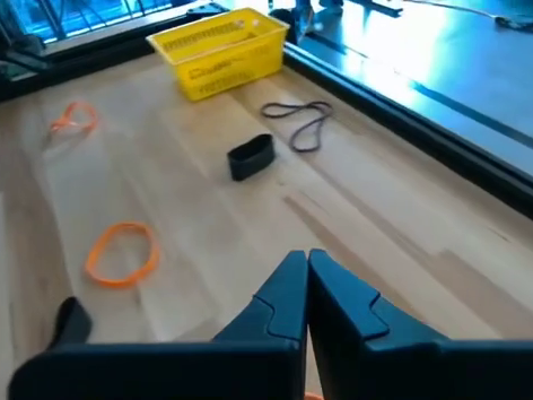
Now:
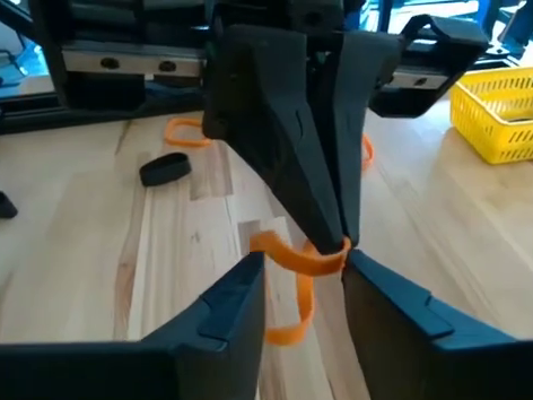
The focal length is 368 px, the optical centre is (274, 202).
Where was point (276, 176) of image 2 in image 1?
moved
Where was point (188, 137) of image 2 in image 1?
out of view
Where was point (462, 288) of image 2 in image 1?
[141, 201]
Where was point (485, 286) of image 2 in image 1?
[159, 193]
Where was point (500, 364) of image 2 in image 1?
on the gripper
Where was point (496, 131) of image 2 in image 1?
[177, 72]
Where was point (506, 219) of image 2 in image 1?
[193, 140]
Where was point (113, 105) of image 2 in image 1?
moved
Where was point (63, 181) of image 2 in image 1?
out of view
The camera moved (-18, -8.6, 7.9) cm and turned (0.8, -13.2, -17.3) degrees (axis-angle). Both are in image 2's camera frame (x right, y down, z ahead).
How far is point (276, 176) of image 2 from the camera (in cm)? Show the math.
In image 1: it moved, so can't triangulate
Depth ~ 13.9 cm
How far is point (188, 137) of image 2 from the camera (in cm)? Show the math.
In image 1: out of view, so can't triangulate
Depth ~ 44.6 cm
